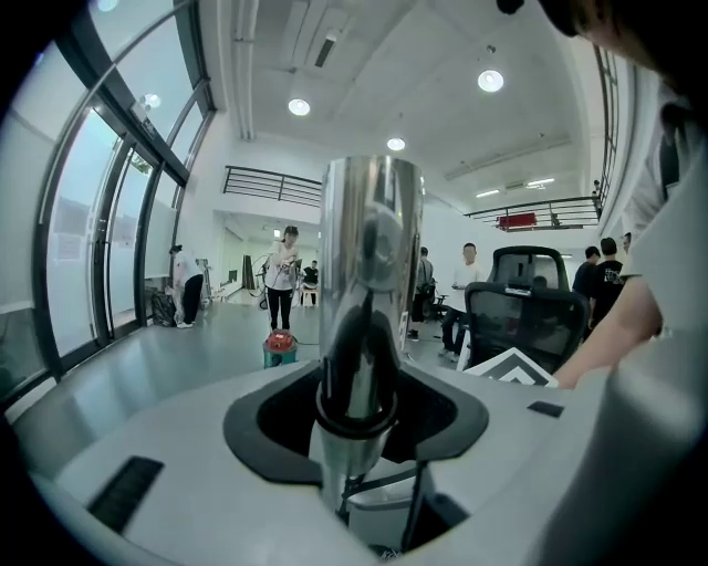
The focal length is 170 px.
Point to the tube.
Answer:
(371, 255)

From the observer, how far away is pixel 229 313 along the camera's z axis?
10.203 ft

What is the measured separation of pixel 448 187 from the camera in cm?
687.7

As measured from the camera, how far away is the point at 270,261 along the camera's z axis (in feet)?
6.124

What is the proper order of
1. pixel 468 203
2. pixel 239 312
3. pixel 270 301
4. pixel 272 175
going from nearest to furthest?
pixel 270 301
pixel 239 312
pixel 272 175
pixel 468 203

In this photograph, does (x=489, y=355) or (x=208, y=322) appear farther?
(x=208, y=322)

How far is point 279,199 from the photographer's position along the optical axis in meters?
4.210

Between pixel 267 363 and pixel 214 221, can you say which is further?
pixel 214 221

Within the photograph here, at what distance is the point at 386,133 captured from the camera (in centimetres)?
457.0

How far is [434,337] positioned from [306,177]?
5.399 metres

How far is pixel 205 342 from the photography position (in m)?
1.743

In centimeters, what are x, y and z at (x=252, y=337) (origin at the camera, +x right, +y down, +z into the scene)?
(-152.5, 88.3, 222.2)

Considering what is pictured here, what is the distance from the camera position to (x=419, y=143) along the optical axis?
4.805 meters

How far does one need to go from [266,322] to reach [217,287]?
9.367 feet

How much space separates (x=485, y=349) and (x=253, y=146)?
634.8 cm

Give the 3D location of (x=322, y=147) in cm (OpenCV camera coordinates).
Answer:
(-102.6, -430.0, 456.3)

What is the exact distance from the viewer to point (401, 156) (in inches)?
224.10

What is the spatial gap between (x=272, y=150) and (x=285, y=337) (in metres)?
5.369
